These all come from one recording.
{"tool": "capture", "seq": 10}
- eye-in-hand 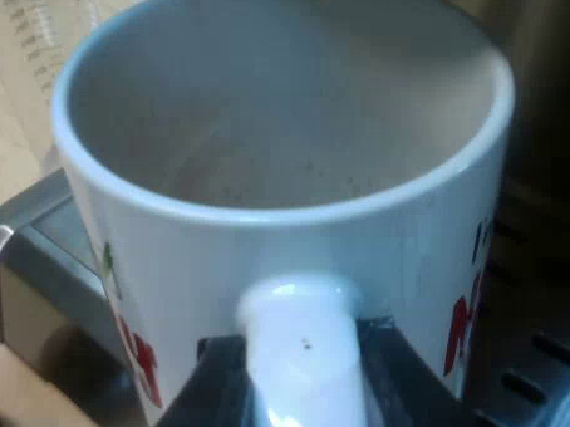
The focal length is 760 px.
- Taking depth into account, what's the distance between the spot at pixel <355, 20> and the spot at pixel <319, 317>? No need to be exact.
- 82 millimeters
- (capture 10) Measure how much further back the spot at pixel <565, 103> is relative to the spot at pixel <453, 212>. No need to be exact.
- 94 millimeters
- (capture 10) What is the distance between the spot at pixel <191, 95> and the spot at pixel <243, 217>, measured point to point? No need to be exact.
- 67 millimeters
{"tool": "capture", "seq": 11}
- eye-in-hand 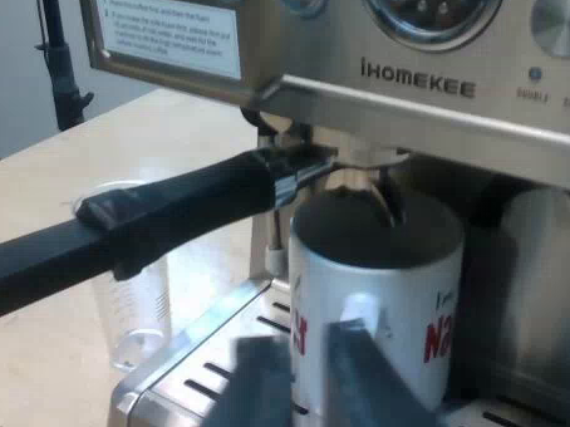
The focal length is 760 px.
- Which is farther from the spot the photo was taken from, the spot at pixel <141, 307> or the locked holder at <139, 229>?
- The spot at pixel <141, 307>
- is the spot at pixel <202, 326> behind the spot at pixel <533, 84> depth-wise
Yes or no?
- Yes
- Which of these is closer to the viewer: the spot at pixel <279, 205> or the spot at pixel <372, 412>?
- The spot at pixel <372, 412>
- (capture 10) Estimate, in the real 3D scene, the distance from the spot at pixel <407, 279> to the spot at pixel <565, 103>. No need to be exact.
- 117 millimeters
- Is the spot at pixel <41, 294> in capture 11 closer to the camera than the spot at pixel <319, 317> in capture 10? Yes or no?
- No
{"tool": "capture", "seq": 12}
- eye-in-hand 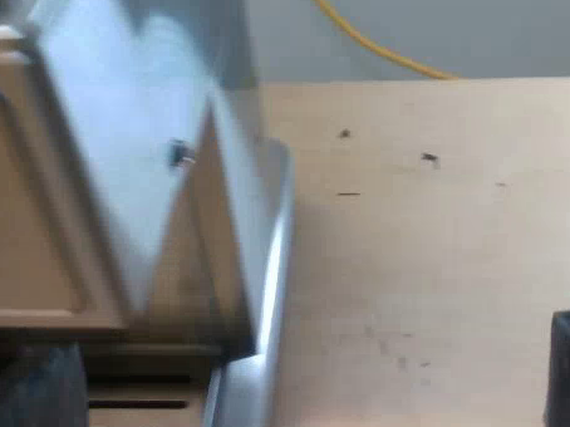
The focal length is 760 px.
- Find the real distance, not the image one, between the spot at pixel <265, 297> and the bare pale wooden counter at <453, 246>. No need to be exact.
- 158 millimeters
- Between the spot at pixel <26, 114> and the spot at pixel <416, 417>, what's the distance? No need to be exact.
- 333 millimeters
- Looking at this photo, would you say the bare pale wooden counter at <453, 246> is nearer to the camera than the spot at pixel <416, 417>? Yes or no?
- No
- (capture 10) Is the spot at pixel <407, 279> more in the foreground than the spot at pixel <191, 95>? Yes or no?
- Yes
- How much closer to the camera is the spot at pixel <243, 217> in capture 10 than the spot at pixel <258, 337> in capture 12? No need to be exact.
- 313 millimeters
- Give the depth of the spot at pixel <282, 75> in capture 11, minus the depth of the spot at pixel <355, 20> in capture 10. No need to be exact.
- 98 millimeters
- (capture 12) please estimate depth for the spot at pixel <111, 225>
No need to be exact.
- 207 millimeters
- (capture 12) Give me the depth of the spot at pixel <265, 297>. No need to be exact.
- 450 millimeters
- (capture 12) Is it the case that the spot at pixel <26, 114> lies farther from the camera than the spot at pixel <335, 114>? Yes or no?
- No
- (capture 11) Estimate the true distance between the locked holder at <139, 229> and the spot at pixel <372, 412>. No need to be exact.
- 195 millimeters
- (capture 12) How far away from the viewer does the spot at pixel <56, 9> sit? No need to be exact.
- 180 millimeters
